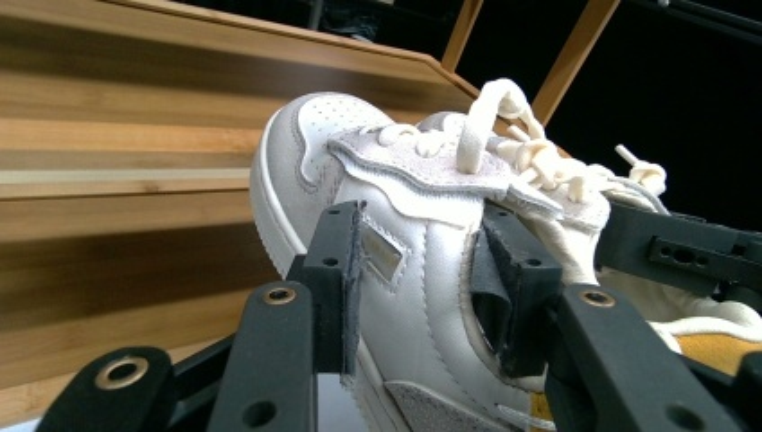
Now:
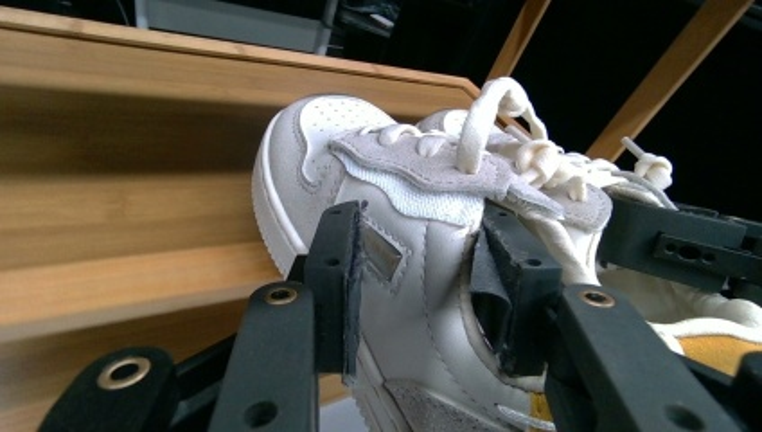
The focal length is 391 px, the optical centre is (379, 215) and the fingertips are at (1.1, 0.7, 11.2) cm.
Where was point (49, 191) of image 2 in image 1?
[31, 82]
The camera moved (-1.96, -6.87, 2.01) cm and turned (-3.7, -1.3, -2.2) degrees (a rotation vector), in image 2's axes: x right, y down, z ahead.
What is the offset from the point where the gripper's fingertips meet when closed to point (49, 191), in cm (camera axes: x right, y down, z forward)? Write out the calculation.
Same point in image 1: (31, 82)
Lens distortion: small
Without the rotation = (31, 82) rotated by (3.7, 1.3, 2.2) degrees = (44, 43)
Disparity in y = 43 - 191 = -148 px
Pixels from centre = 43 - 215 = -172 px
Depth = (focal length * move down - pixels from centre * move ahead) / disparity = (391 * (-6.87) - (-172) * 2.01) / (-148) = (-2686.17 - (-345.72)) / (-148) = -2340.45 / (-148) = 15.8 cm
Right of the camera ≈ -13.5 cm
Down from the camera ≈ -1.0 cm
Offset = (right, down, depth) - fingertips = (-13.5, -1.0, 15.8) - (1.1, 0.7, 11.2) = (-14.6, -1.7, 4.6) cm
Is that point where the fingertips would close? no
